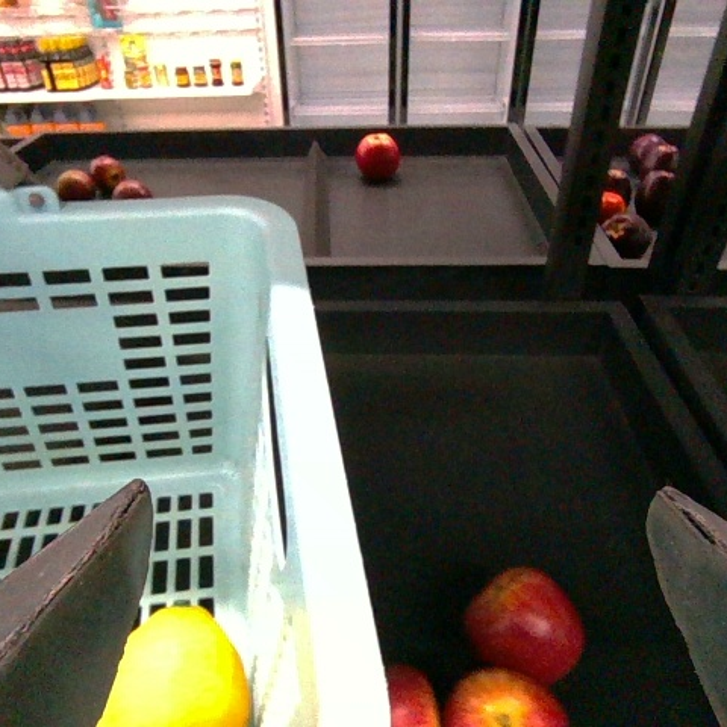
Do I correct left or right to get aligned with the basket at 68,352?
The answer is left.

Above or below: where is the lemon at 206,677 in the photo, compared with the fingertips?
In the photo, the lemon at 206,677 is below the fingertips.

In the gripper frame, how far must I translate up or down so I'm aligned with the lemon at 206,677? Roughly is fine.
Nudge it 17 cm down.

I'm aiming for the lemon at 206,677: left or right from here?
From what I can see, left.

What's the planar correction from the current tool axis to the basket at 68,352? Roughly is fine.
Go 16 cm left and 9 cm down.

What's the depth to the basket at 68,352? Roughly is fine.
Looks like 33 cm.

